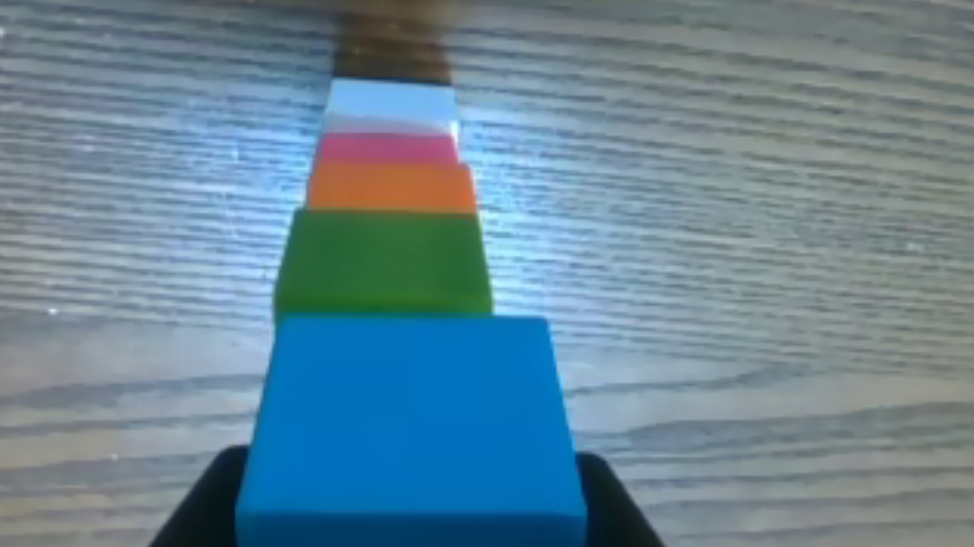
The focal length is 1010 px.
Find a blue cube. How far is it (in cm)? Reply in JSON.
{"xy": [412, 508], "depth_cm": 7.8}
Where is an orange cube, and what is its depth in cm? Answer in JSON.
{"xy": [357, 186], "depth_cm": 15.6}
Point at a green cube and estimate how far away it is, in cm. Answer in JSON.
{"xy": [391, 279], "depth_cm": 12.9}
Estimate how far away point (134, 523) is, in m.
0.255
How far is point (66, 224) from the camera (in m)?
0.227
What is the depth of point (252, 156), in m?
0.221
